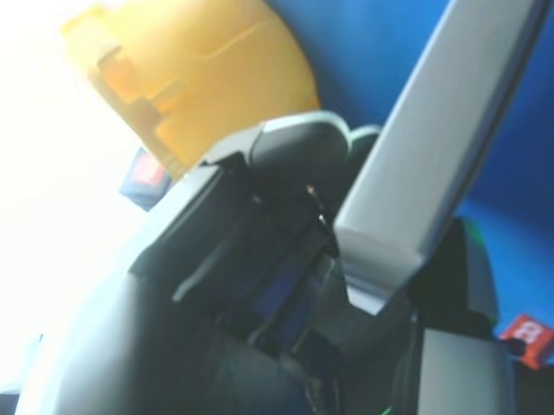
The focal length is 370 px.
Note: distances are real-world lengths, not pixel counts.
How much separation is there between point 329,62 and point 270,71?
42mm

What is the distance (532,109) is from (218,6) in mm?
199

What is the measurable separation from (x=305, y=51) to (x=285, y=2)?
3.5 centimetres

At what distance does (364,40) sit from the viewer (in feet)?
0.72

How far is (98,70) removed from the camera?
0.716ft

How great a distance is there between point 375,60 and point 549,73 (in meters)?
0.11

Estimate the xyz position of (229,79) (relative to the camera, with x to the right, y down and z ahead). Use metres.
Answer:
(-0.030, -0.081, 0.247)

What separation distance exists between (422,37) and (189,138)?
0.464ft

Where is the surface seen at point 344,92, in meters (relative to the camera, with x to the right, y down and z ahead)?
(0.050, -0.083, 0.276)

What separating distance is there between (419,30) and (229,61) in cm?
12.0

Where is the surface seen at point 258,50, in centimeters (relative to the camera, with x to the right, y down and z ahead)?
(-1.2, -10.4, 25.7)

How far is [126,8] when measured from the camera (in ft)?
0.81

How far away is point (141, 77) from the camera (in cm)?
22.5

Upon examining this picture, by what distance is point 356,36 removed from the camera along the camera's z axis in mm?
222

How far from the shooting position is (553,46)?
12.8 centimetres

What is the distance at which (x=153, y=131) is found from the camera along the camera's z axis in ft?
0.74

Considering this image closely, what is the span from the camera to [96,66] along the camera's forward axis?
0.715 ft

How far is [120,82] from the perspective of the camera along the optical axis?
0.22 metres
